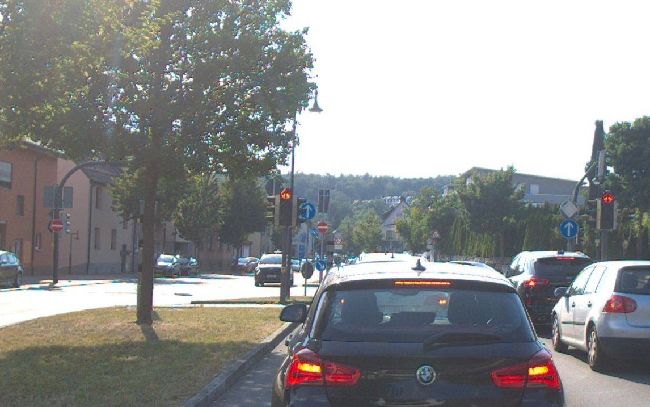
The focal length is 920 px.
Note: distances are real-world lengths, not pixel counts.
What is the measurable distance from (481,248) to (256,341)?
55.5 meters

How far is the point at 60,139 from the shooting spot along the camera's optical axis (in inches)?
625

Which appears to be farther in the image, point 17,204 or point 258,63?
point 17,204

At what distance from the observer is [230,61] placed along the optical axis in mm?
18064

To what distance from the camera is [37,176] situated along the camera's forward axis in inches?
2128

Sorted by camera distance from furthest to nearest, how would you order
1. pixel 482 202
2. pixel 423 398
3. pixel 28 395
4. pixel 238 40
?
pixel 482 202 → pixel 238 40 → pixel 28 395 → pixel 423 398

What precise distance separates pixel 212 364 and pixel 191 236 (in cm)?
6697

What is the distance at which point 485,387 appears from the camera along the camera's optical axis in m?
4.78

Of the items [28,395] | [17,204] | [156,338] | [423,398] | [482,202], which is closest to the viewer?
[423,398]

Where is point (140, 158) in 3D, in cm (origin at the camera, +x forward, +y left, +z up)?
(1588, 313, 72)

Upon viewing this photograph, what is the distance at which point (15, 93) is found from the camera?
682 centimetres

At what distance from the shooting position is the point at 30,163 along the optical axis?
53.2 m

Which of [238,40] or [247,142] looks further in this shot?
[238,40]

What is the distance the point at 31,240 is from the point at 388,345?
51.3 meters

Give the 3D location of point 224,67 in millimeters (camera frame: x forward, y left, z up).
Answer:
(15340, 1649, 2132)

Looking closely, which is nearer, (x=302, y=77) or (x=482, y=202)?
(x=302, y=77)

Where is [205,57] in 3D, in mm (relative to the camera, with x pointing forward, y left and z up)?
(15485, 1973, 2304)

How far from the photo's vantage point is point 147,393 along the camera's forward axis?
357 inches

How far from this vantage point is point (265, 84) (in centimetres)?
1627

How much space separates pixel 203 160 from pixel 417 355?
1164 centimetres

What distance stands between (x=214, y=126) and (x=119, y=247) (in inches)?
2079

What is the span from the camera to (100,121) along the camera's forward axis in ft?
51.4

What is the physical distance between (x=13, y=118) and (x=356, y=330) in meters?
2.91
